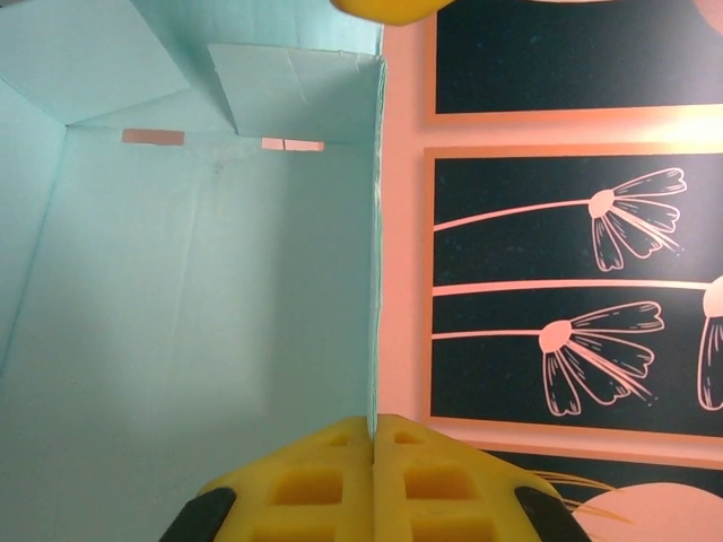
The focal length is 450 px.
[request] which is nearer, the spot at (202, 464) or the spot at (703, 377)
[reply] the spot at (202, 464)
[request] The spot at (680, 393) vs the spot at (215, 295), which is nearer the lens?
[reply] the spot at (215, 295)
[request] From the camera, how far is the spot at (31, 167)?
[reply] 11.4cm
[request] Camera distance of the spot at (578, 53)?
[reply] 40.7cm
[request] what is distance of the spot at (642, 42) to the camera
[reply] 39.7cm
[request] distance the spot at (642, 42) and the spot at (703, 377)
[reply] 35.1cm
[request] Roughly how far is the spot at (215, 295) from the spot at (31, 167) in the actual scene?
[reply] 5.7cm
